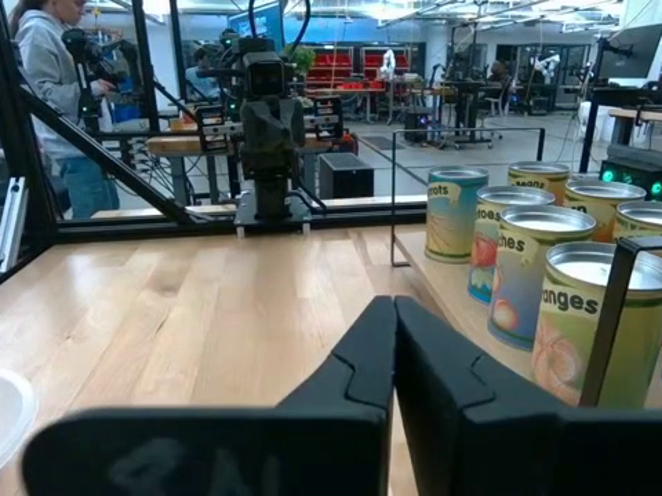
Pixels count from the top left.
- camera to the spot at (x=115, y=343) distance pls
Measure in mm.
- approx. 448 mm
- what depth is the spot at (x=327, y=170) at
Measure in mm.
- approx. 2701 mm
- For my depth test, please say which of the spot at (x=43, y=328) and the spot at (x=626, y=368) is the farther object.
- the spot at (x=43, y=328)
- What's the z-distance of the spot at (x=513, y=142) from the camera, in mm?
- approx. 3772 mm
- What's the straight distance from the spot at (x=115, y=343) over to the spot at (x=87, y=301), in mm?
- approx. 120 mm
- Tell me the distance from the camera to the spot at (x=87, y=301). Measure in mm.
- approx. 536 mm
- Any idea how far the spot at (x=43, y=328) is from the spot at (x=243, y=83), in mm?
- approx. 380 mm
